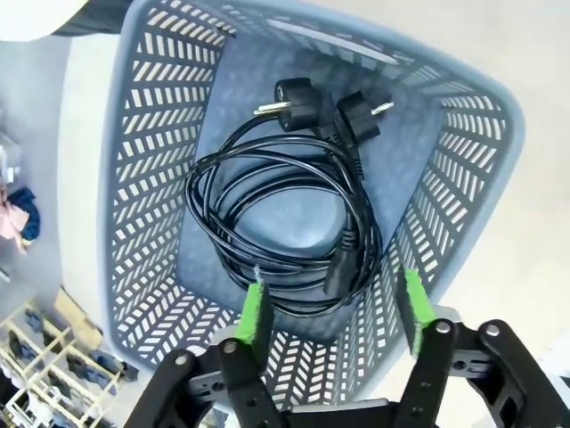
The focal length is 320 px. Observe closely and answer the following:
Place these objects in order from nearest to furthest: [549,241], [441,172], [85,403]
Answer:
[441,172]
[549,241]
[85,403]

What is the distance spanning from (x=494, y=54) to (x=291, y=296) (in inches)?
12.01

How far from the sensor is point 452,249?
6.35 inches

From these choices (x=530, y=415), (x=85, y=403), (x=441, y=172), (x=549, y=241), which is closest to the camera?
(x=530, y=415)

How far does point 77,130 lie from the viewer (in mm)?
1449

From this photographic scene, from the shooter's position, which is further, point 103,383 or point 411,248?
point 103,383

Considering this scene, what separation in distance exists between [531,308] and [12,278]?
139.64 inches

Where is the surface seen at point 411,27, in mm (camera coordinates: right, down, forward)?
(103, -158, 220)

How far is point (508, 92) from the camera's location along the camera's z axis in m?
0.118

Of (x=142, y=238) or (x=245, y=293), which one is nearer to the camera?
(x=142, y=238)

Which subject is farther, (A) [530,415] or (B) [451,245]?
(B) [451,245]

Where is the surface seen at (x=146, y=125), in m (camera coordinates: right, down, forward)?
(-0.099, -0.067, 0.209)

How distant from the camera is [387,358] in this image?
19.2 centimetres

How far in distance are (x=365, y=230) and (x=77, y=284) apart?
7.709 ft

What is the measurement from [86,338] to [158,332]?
2.563 metres

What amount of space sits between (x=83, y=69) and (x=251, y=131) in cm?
159.8

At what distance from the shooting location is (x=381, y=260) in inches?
11.30

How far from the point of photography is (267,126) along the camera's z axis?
0.275 meters

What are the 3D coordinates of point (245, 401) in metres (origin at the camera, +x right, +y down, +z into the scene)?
(-0.012, 0.051, 0.081)

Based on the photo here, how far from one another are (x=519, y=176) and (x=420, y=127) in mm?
109

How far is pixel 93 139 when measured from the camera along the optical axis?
1.438 m

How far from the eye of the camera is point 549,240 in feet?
0.826

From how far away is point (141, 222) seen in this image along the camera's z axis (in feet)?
0.839
